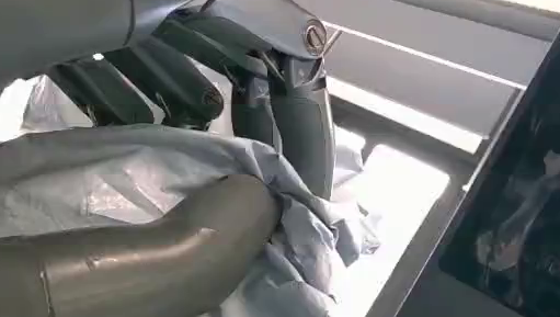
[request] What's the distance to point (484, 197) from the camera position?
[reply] approximately 36.4cm
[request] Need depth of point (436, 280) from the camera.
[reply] approximately 34.1cm
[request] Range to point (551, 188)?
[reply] approximately 34.3cm
